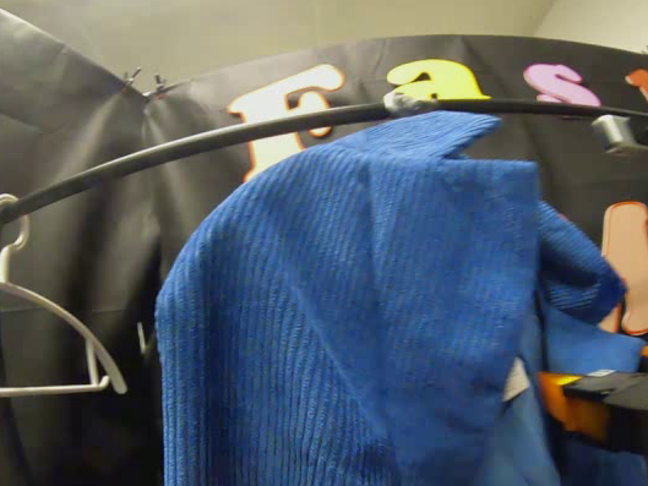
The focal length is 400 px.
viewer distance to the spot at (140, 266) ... 65cm.
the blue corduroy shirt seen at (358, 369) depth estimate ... 12cm.
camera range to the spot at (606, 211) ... 64cm.
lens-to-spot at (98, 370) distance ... 36cm.
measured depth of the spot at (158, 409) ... 60cm.
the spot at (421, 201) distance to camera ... 15cm.
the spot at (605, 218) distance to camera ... 64cm.
